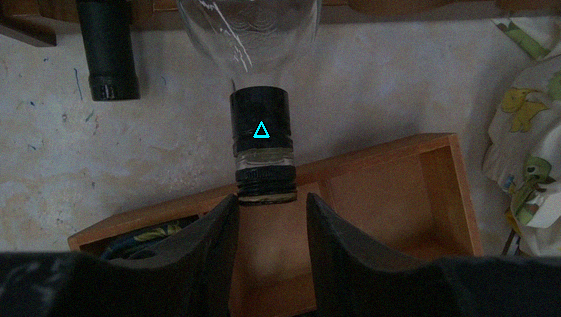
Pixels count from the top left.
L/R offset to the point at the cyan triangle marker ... Left by 0.4 cm
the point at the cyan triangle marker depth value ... 12.7 cm
